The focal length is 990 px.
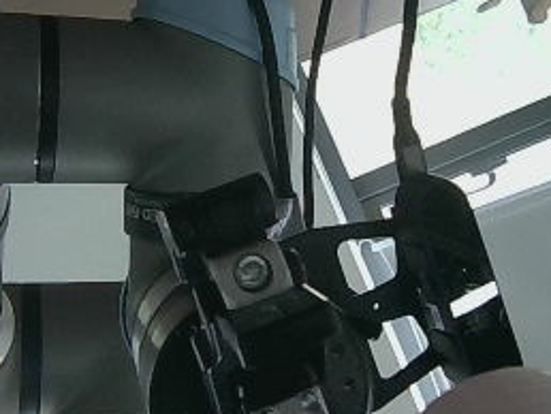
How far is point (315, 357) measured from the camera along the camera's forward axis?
0.263m

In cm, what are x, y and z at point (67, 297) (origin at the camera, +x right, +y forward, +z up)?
(-13.6, 66.0, -5.9)

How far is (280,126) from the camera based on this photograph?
0.472 meters

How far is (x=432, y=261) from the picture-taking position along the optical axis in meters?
0.351

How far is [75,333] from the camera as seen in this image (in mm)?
648

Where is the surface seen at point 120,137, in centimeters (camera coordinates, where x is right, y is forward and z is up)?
(-7.0, 45.2, 3.1)

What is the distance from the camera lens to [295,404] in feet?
0.880

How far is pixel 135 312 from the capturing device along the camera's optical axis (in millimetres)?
423

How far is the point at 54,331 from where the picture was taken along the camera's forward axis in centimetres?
64.3

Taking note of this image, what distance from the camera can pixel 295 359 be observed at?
0.855 feet

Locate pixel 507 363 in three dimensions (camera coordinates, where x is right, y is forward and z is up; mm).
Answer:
(82, 351, -56)

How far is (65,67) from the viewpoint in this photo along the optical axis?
440 millimetres
